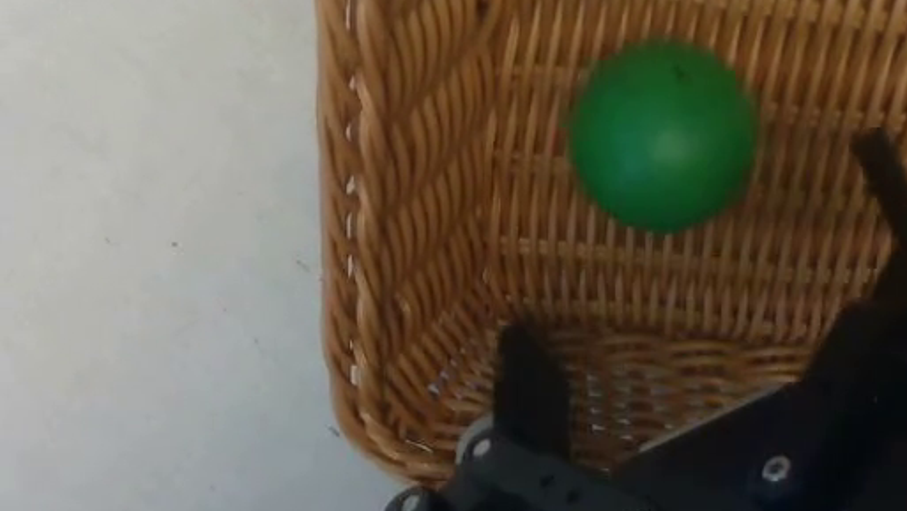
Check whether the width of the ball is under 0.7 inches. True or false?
false

